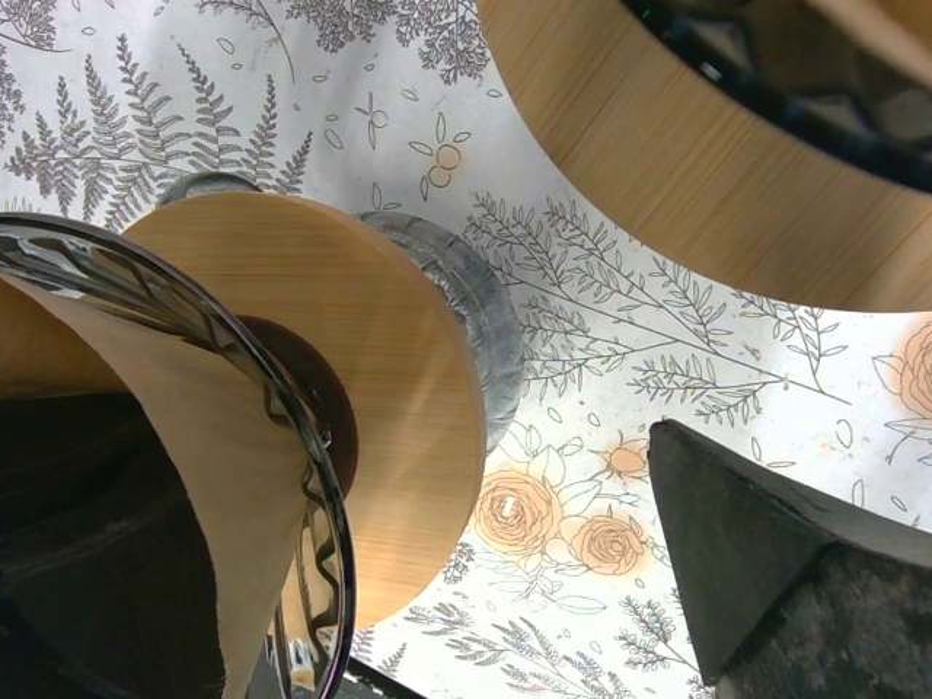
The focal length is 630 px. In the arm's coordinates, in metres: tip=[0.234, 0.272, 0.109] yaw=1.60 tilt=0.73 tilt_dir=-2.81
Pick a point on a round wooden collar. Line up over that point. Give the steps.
Round wooden collar: at (388, 363)
Going straight down, the gripper lands at: (468, 434)
Error right in the image ~ -0.018 m
Error up in the image ~ 0.018 m
Image right, in the arm's axes = (cos(yaw), sin(yaw)) = (cos(1.60), sin(1.60)) = (-0.029, 1.000)
Image up, in the arm's axes = (-sin(yaw), cos(yaw)) = (-1.000, -0.029)
Move = error right * image right + error up * image up = -0.018 * (-0.029, 1.000) + 0.018 * (-1.000, -0.029) = (-0.017, -0.019) m
Target = tip + move = (0.234, 0.272) + (-0.017, -0.019) = (0.217, 0.253) m
Length of the move = sqrt((-0.017)**2 + (-0.019)**2) = 0.025 m
Lined up before moving (within 0.02 m)? 0.025 >= 0.02, so no
